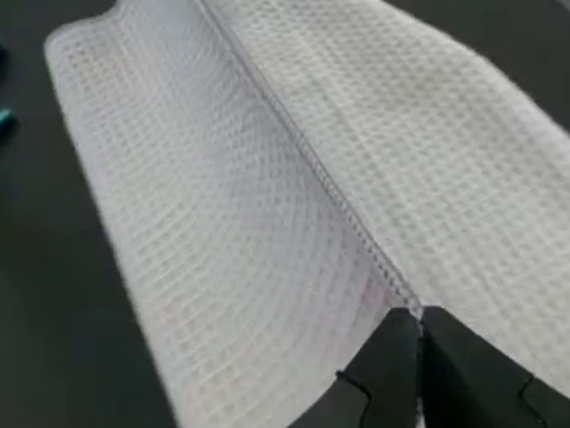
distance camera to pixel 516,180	25.7 centimeters.
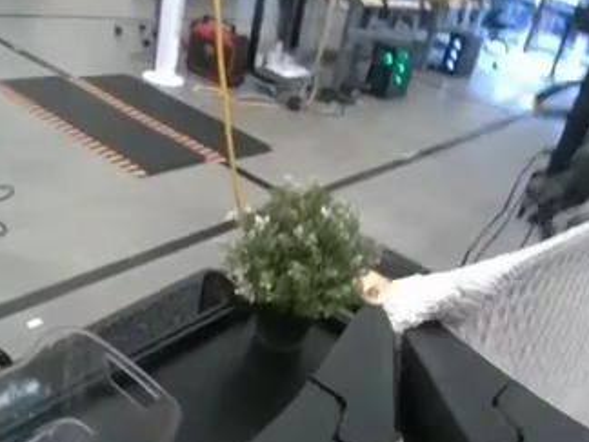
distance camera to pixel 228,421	66.0 centimeters.
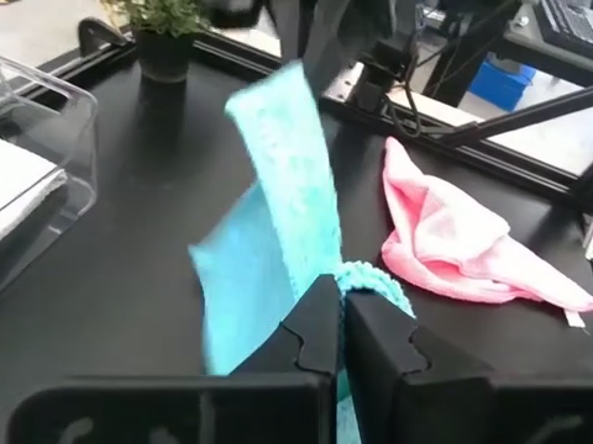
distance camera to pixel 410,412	5.6 centimeters.
